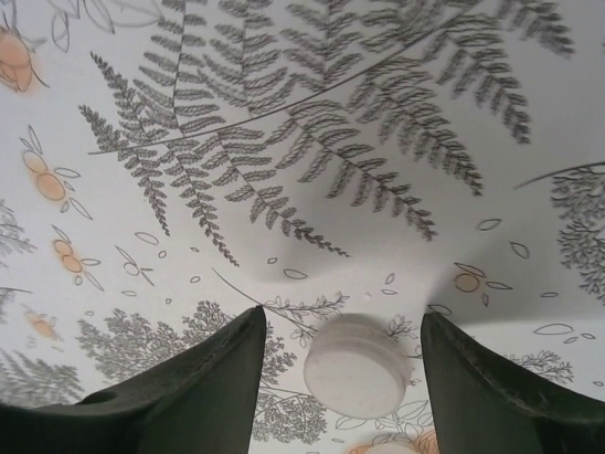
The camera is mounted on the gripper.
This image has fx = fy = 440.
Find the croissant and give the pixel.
Croissant not visible
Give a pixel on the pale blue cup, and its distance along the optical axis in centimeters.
No pale blue cup visible
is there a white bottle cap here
Yes
